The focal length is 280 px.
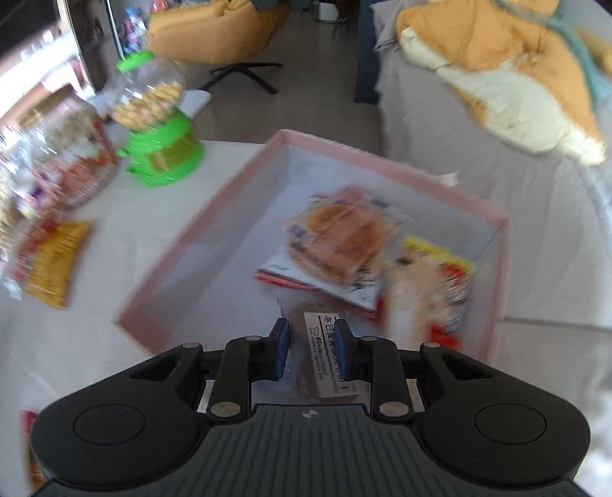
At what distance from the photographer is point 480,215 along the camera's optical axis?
192 mm

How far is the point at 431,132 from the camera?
19.49 inches

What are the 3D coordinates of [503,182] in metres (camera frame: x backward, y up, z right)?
(-0.403, 0.133, 0.341)

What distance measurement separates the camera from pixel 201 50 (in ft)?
3.62

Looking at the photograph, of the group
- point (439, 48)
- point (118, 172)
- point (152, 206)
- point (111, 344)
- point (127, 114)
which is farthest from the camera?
point (439, 48)

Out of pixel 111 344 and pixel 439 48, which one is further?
pixel 439 48

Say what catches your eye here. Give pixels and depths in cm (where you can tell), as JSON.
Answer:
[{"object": "yellow packet", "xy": [54, 260]}, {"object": "yellow-red packet", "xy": [432, 291], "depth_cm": 18.0}, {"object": "white label", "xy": [325, 356]}, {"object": "pink box", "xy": [383, 163], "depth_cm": 20.6}, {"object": "bread packet", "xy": [340, 245], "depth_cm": 20.1}]

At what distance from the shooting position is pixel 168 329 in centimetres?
18.4

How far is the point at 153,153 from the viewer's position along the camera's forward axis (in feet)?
0.84

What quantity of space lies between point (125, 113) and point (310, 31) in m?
3.04

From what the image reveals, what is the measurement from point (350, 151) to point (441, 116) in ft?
1.51

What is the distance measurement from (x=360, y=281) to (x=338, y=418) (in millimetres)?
143

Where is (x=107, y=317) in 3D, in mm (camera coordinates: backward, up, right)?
(-203, -53, -179)

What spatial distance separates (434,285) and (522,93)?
57.9 centimetres

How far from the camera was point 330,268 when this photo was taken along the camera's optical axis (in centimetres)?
19.4

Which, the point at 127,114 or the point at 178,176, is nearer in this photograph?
the point at 127,114

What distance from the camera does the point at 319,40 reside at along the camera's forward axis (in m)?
2.07

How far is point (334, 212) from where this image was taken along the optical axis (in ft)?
0.70
